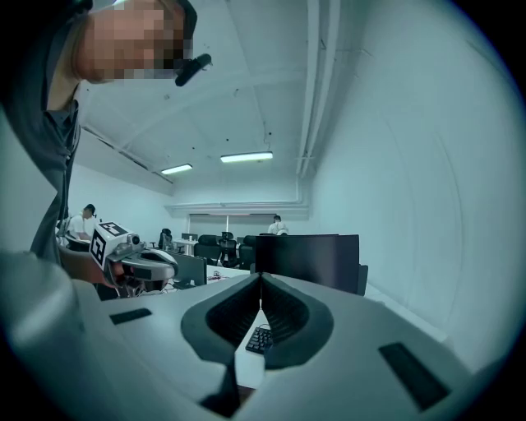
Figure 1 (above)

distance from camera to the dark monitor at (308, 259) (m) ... 0.65
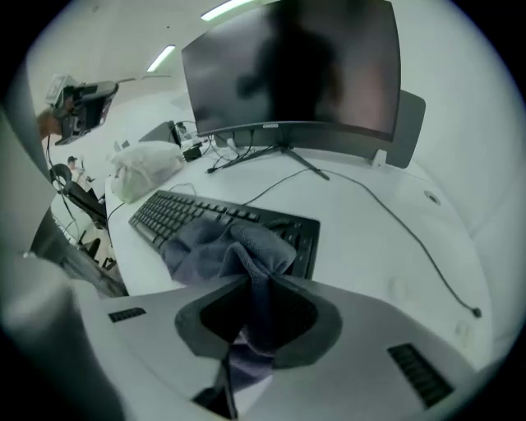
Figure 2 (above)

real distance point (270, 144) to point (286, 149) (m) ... 0.10
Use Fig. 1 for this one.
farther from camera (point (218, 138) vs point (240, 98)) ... point (218, 138)
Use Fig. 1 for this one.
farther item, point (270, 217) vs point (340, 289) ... point (270, 217)
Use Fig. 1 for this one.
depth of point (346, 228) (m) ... 1.49
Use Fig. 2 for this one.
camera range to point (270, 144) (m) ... 0.46
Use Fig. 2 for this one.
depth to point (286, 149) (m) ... 0.39
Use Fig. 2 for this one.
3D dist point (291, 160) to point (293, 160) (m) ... 0.01
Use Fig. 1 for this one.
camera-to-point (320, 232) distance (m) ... 2.68
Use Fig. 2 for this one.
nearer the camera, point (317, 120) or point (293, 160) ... point (317, 120)
